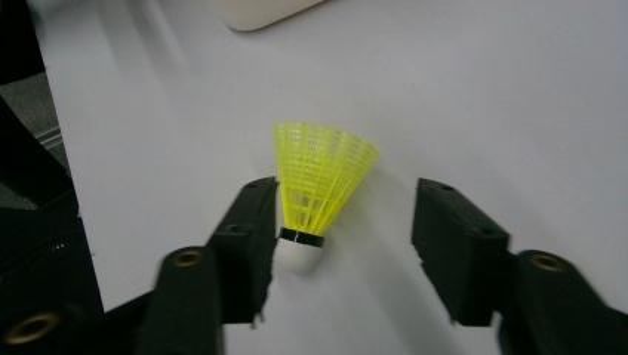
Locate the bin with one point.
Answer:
(259, 12)

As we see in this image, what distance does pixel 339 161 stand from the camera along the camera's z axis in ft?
0.58

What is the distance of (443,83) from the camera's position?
0.811 ft

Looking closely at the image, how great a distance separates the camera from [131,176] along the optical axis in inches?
9.27

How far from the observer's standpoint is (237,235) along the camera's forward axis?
2.86 inches

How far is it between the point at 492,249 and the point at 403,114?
0.594 feet

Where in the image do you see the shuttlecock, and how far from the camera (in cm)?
[319,184], 18.1 cm

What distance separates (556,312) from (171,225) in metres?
0.21

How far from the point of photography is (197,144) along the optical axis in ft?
0.80

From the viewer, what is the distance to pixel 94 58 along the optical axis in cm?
29.7

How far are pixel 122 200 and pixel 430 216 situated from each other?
0.713 feet

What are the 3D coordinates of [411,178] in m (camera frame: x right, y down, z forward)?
(0.065, 0.000, 0.214)

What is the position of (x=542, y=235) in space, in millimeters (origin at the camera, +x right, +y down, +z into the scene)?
(136, 34, 189)

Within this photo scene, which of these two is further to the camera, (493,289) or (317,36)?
(317,36)

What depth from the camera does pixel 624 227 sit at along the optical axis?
0.612 ft

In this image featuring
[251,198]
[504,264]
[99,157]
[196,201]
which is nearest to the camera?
[504,264]

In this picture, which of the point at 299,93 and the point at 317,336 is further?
the point at 299,93

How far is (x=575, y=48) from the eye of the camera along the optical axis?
0.824 ft

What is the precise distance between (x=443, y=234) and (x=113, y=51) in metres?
0.34
